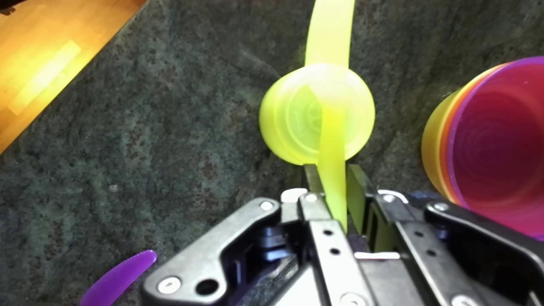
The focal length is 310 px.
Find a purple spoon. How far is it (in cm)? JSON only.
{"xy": [110, 286], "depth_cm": 25.6}
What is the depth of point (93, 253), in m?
0.256
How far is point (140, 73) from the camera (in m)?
0.246
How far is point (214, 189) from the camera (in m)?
0.255
